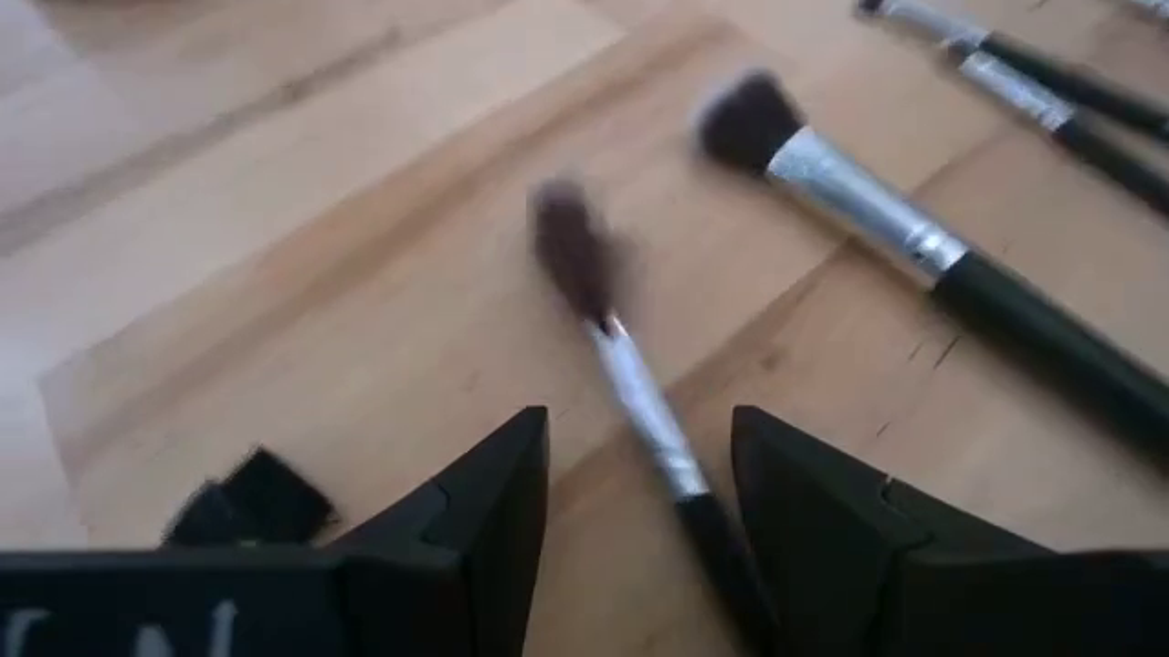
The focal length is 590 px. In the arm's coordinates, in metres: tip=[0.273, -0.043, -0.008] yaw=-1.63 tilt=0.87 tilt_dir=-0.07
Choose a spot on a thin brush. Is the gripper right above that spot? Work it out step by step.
Thin brush: pixel (621, 356)
Going straight down, the gripper lands at: (643, 437)
Error right in the image: about -0.004 m
Error up in the image: about 0.016 m
Image right, in the arm's axes = (cos(yaw), sin(yaw)) = (cos(-1.63), sin(-1.63)) = (-0.059, -0.998)
Image up, in the arm's axes = (-sin(yaw), cos(yaw)) = (0.998, -0.059)
Move = error right * image right + error up * image up = -0.004 * (-0.059, -0.998) + 0.016 * (0.998, -0.059) = (0.016, 0.003) m
New position = tip + move = (0.273, -0.043) + (0.016, 0.003) = (0.289, -0.040) m
Distance to move = sqrt(0.016^2 + 0.003^2) = 0.016 m
Lined up (within 0.02 m)? 0.016 < 0.02, so yes
